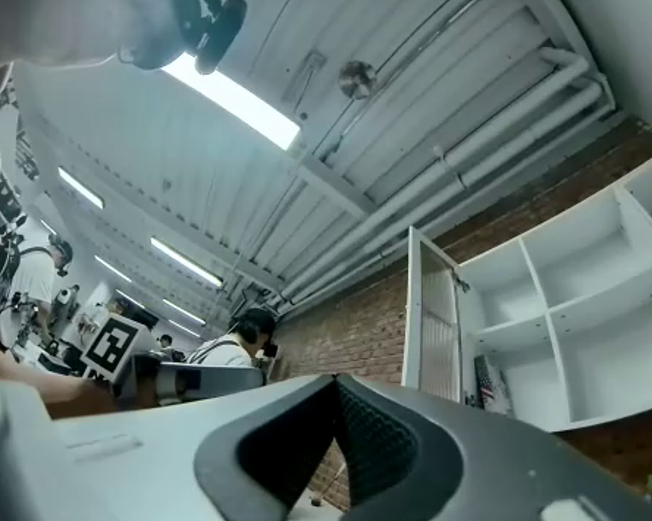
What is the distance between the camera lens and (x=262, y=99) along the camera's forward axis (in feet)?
3.669

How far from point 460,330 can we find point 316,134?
1.575 m

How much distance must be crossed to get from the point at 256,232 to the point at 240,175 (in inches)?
29.46

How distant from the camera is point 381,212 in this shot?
148.2cm

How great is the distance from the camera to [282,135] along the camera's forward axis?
1.263m

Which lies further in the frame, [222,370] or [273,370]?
[273,370]

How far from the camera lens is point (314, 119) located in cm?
146.0

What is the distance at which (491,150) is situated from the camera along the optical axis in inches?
42.35

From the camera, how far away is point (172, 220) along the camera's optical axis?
2.658m

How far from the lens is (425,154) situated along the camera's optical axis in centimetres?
144.3

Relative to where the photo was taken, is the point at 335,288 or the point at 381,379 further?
the point at 335,288

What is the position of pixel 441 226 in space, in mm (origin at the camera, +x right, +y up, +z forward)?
(818, 248, 1457)

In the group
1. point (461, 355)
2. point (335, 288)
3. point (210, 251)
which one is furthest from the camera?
point (210, 251)

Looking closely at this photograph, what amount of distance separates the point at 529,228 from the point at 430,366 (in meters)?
0.969

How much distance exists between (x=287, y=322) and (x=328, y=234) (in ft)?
5.709

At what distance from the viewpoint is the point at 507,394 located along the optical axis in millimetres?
572

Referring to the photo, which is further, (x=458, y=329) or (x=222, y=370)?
(x=458, y=329)

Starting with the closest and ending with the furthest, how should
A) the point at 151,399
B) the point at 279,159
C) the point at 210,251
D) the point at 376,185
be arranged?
the point at 151,399 < the point at 279,159 < the point at 376,185 < the point at 210,251

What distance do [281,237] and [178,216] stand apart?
4.977 feet

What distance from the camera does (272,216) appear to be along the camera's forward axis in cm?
229.9

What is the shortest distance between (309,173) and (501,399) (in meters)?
1.693

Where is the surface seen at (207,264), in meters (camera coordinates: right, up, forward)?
(-1.921, -0.059, 3.405)

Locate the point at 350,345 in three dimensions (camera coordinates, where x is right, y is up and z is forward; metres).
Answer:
(0.190, -0.684, 1.696)
